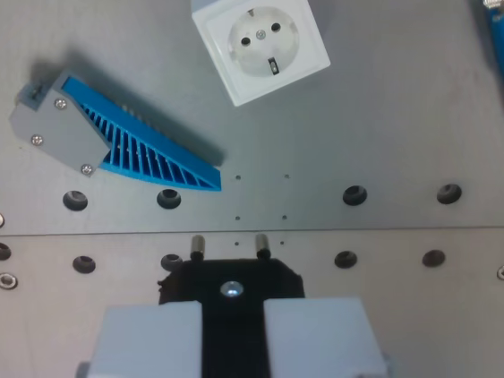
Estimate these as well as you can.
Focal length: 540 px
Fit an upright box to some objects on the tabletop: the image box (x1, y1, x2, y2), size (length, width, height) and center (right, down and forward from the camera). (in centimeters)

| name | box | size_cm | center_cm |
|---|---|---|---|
| blue plastic part | [62, 77, 221, 191] | [11.8, 3.5, 3.4] | [-7.8, -3.0, 36.3] |

